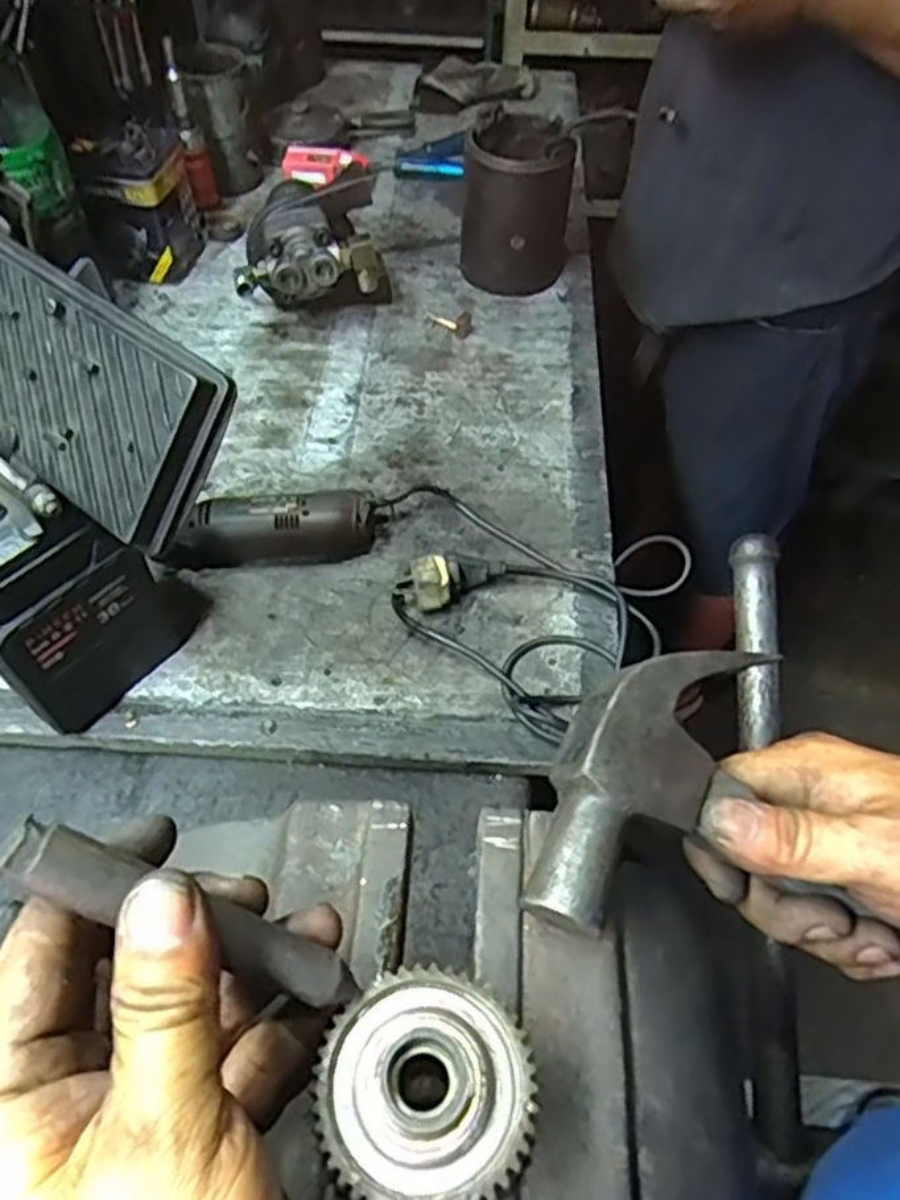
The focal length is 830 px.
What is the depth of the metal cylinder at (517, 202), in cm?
87.8
